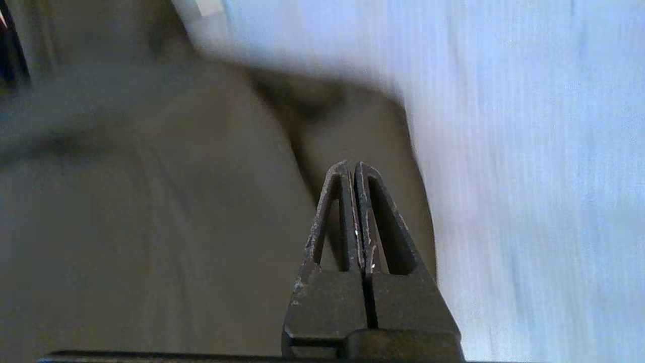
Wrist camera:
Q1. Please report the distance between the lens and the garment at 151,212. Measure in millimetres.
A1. 221 mm

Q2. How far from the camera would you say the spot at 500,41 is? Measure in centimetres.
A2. 22.3 cm

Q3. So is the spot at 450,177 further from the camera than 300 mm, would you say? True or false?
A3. false

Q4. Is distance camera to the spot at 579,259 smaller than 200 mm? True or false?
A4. false

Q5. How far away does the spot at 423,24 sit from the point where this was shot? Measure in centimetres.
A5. 22.9 cm

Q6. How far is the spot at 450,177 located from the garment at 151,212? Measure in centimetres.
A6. 21.8 cm

